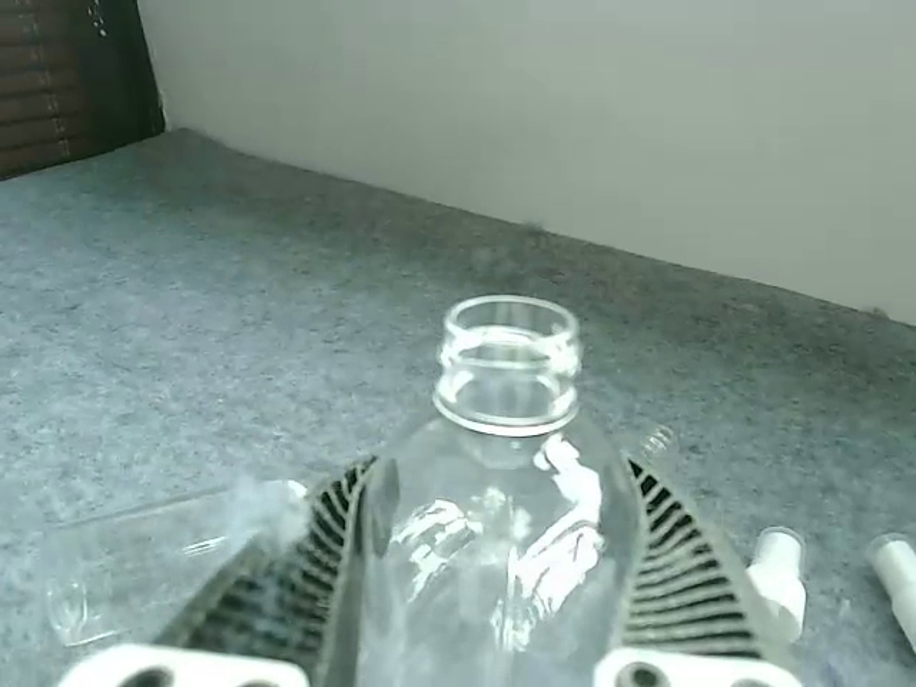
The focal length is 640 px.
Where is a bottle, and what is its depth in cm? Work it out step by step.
Location: (504, 528)
Opposite edges: (366, 490), (636, 495)
Span in pixels = √((636 - 366)² + (495 - 490)²) = 270 px
True span ≈ 4.4 cm
Depth = focal length · true span / span in pixels = 640 · 4.4 / 270 = 10.4 cm
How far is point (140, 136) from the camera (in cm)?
70.1
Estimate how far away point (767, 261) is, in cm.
44.0
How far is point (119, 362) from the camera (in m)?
0.367
